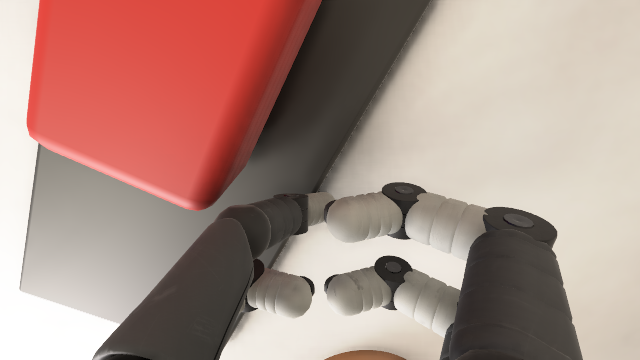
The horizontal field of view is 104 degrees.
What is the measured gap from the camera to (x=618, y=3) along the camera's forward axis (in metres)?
0.117

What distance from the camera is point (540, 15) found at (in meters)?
0.118

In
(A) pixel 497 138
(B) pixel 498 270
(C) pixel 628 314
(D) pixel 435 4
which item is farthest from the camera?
(C) pixel 628 314

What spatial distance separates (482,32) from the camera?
0.121 m

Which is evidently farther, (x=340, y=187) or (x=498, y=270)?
(x=340, y=187)

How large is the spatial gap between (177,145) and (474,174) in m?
0.152

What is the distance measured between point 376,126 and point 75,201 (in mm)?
171

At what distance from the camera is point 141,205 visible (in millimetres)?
141

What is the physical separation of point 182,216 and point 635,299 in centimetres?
32.0

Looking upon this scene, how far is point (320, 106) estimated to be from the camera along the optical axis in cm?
12.2

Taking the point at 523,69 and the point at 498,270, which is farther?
the point at 523,69

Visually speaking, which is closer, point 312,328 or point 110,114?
point 110,114

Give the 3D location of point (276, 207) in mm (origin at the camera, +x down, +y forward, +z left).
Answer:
(10, 93, 16)

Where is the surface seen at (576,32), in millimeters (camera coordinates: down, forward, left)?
(-71, 121, -123)

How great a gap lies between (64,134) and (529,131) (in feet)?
0.658

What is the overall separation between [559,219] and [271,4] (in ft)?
0.664

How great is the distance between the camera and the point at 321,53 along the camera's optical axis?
0.113m

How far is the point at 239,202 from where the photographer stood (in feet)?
0.462

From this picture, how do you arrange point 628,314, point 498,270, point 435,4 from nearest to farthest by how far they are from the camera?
1. point 498,270
2. point 435,4
3. point 628,314

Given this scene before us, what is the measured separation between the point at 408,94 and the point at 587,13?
87mm

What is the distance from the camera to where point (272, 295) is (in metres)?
0.099

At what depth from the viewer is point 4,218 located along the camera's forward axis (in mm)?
158

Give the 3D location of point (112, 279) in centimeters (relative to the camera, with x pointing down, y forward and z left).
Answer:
(6.3, 16.1, 13.2)
